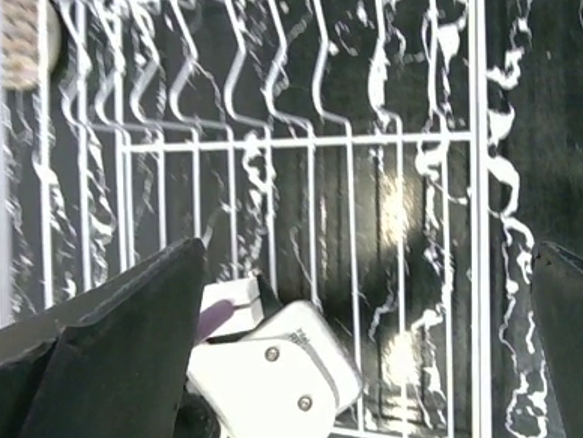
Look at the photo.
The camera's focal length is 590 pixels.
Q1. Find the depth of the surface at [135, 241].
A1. Approximately 19.4 inches

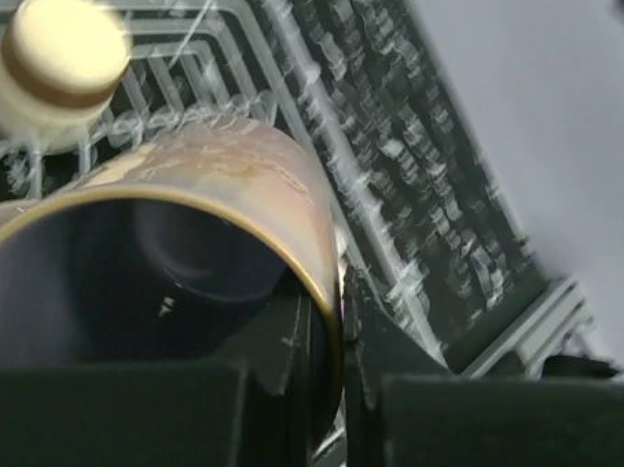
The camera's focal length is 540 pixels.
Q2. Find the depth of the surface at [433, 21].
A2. Approximately 30.4 inches

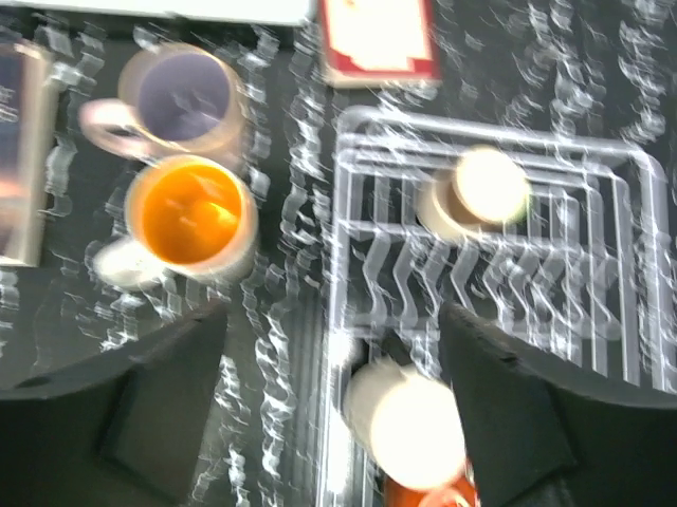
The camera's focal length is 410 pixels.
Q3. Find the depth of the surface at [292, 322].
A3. Approximately 16.8 inches

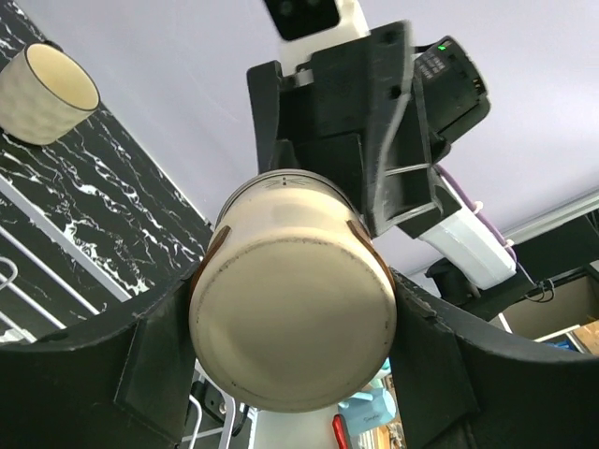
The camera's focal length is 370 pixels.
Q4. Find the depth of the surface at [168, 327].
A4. Approximately 4.0 inches

